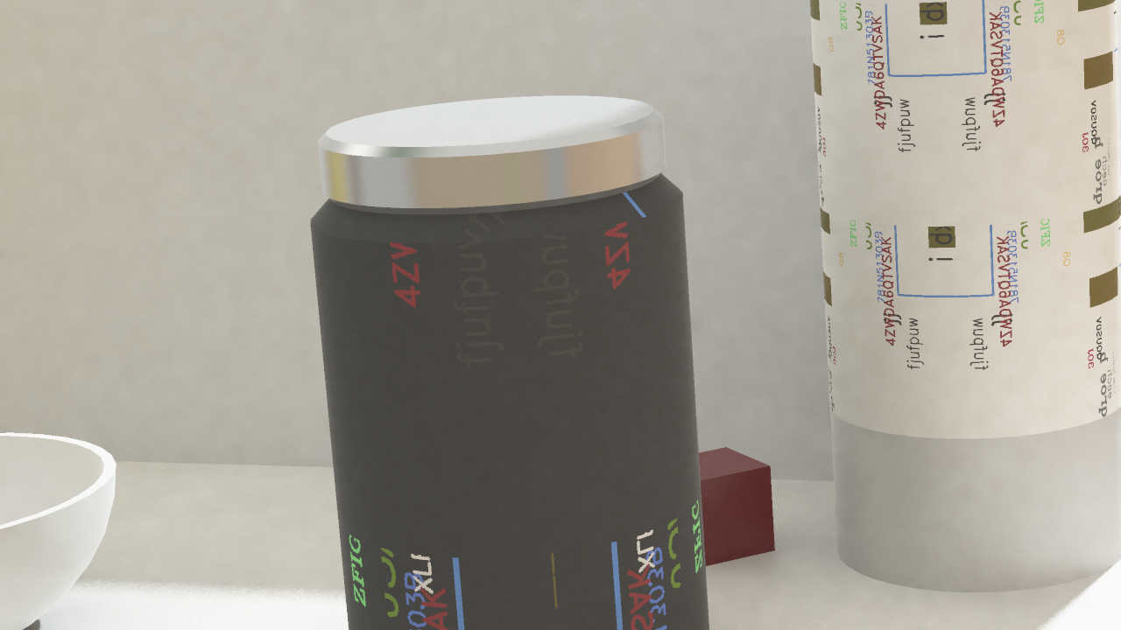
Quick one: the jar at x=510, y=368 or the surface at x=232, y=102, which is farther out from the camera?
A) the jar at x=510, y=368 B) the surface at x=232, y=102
B)

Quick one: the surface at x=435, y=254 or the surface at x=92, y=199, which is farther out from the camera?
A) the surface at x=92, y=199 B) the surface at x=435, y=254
A)

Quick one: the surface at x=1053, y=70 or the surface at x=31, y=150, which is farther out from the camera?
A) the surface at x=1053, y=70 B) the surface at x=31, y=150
B)

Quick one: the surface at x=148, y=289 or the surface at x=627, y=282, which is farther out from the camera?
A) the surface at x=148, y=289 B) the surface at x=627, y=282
A)

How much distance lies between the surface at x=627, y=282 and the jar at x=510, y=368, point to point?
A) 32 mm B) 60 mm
A)

